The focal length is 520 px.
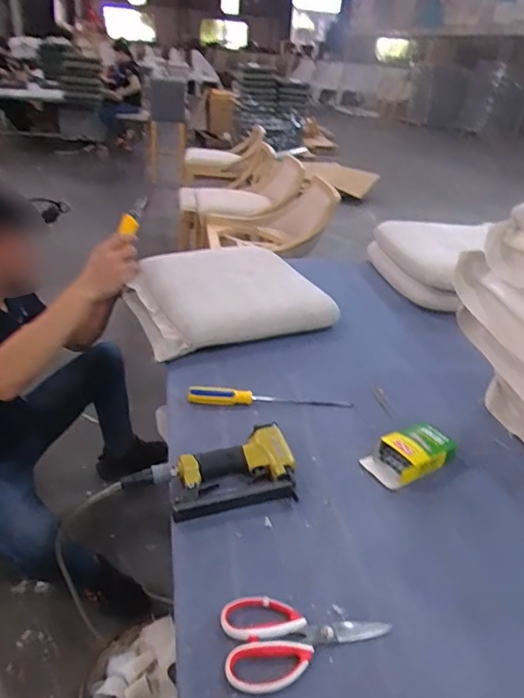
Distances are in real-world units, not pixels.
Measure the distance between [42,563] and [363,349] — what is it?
2.932 feet

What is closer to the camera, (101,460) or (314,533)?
(314,533)

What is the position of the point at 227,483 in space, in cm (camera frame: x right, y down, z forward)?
(-5.3, 20.4, 77.9)

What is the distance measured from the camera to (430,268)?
4.838ft

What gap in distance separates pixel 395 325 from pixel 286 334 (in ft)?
1.027

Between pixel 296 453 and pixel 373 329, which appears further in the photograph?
pixel 373 329

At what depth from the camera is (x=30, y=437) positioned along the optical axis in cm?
171.5

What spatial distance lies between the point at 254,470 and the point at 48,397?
1121 millimetres

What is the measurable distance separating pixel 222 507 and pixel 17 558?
2.457 feet

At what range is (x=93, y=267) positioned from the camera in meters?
1.046

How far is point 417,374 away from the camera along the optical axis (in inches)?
45.39

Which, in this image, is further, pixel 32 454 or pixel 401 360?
pixel 32 454

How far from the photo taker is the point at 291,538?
0.726 meters

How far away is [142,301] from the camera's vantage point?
1290mm

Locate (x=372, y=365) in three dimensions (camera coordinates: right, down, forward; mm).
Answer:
(245, 36, 1147)

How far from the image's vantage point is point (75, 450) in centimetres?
188.2

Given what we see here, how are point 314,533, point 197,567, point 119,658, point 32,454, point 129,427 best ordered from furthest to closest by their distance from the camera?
point 129,427 → point 32,454 → point 119,658 → point 314,533 → point 197,567

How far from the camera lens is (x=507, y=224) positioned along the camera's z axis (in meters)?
0.921

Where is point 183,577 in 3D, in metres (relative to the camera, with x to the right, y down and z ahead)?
(-0.099, 0.287, 0.649)

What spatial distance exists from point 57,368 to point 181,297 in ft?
1.958

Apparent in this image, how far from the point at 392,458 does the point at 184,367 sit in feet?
1.540

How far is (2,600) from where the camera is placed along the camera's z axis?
59.35 inches

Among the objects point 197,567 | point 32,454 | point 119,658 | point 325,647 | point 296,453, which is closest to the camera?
point 325,647
